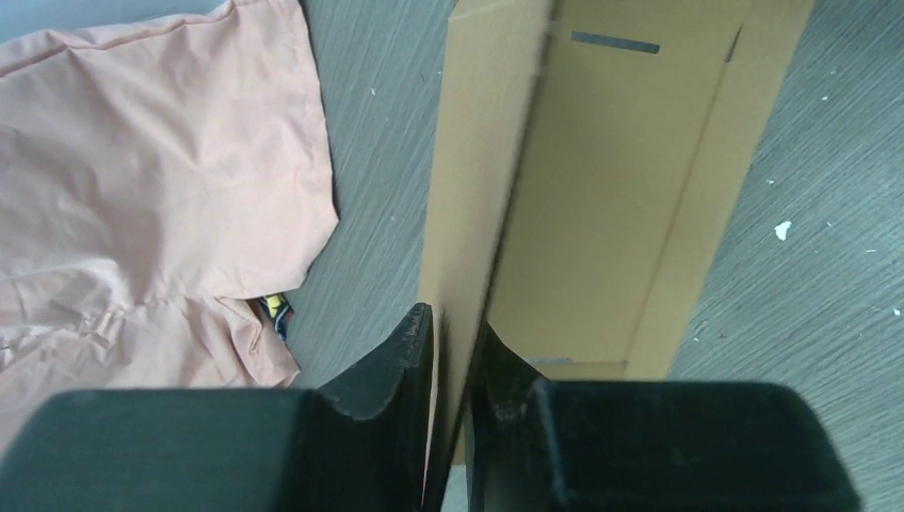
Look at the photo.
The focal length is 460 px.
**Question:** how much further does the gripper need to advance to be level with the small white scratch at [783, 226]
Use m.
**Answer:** The fingertips would draw level with the small white scratch at [783, 226] after a forward move of 0.091m.

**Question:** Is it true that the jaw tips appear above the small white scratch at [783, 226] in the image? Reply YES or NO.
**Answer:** NO.

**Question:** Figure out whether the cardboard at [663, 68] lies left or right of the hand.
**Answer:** In the photo, the cardboard at [663, 68] is found to the right of the gripper.

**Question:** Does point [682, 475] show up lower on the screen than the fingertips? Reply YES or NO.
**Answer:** YES.

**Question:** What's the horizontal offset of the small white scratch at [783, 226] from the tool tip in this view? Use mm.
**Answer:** Lining my fingers up with the small white scratch at [783, 226] takes a sideways move of 183mm right.

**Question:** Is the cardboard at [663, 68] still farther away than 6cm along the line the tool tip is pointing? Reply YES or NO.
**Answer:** YES

